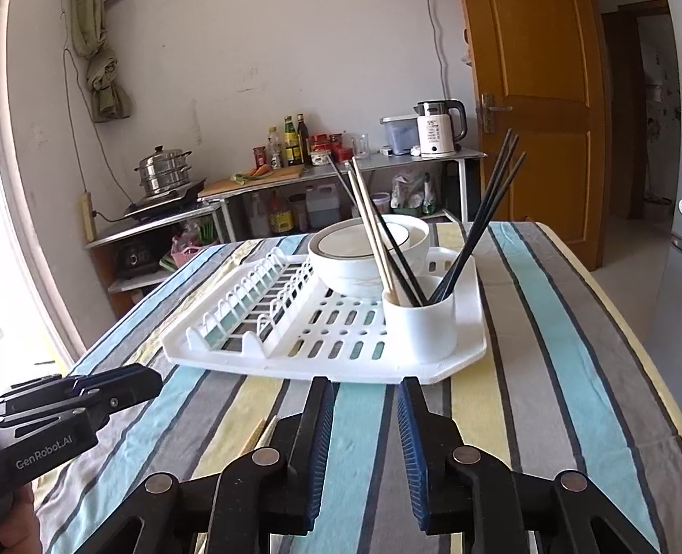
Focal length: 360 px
Q1. whether the loose chopsticks located at (255, 436) is farther from the viewer than the spot at (450, 472)
A1. Yes.

Q2. What's the 3D distance the spot at (174, 174) to the loose chopsticks located at (255, 436)? Reply in plain English.
A2. A straight line from the spot at (174, 174) to the loose chopsticks located at (255, 436) would be 59.8 inches long.

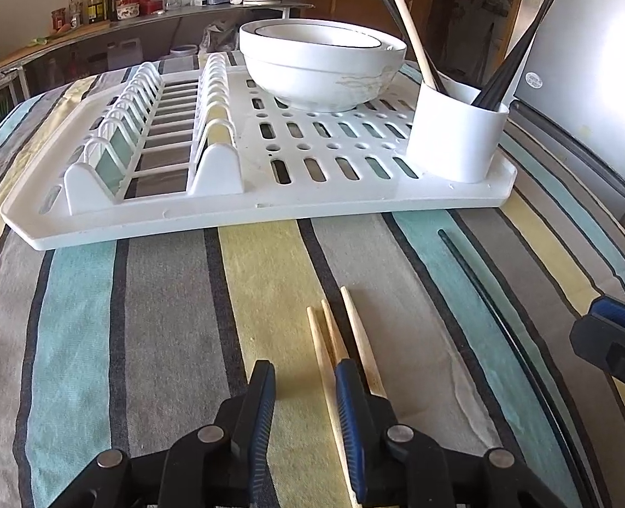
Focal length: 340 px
Q3. whether the spot at (394, 502) is farther from the viewer than the wooden chopsticks located at (337, 340)
A3. No.

Q4. What's the 3D distance the spot at (394, 502) to the wooden chopsticks located at (337, 340)? Reply in plain English.
A4. A straight line from the spot at (394, 502) to the wooden chopsticks located at (337, 340) would be 3.4 inches long.

